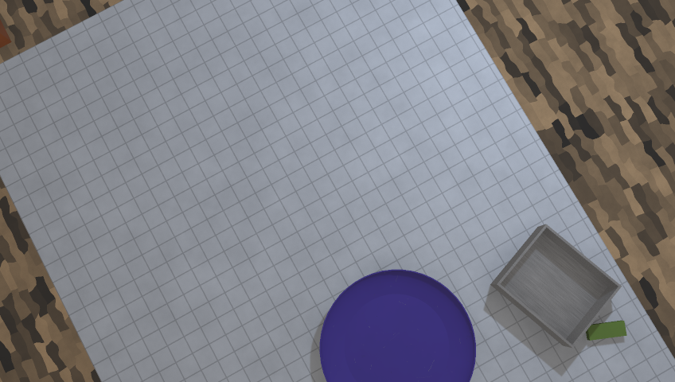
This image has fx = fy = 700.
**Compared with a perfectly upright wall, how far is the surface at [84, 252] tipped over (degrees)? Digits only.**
90

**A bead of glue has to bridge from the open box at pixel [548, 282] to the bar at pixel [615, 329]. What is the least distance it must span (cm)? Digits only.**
0.7

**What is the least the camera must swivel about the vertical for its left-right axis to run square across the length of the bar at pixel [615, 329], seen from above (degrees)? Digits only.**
84

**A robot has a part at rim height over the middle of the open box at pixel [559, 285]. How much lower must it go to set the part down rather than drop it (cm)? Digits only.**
4.5

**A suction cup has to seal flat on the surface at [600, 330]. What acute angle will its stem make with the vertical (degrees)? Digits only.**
0

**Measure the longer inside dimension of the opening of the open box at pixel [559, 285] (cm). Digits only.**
14.3

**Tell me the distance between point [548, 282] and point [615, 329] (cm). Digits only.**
12.8

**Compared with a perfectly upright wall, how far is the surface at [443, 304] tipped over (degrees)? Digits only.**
68

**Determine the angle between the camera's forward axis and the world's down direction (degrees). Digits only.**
8

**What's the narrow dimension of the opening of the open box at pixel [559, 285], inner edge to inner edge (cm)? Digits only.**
11.8

